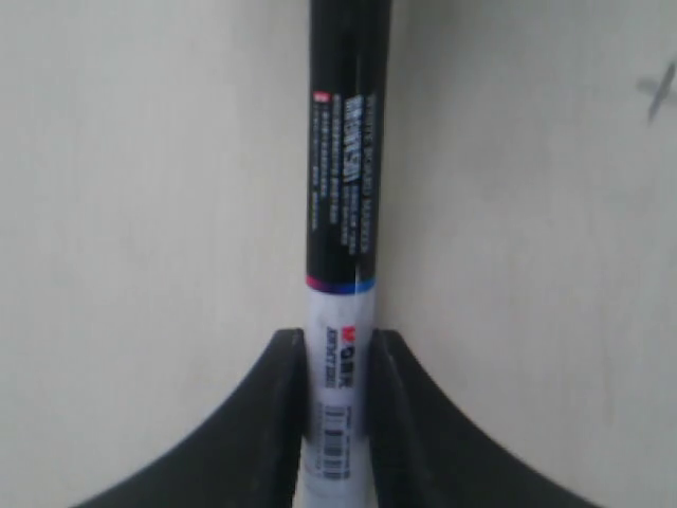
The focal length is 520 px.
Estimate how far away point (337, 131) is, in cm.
8.8
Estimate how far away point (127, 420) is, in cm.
17.0
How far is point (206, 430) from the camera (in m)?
0.076
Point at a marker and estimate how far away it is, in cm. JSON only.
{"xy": [349, 29], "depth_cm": 8.4}
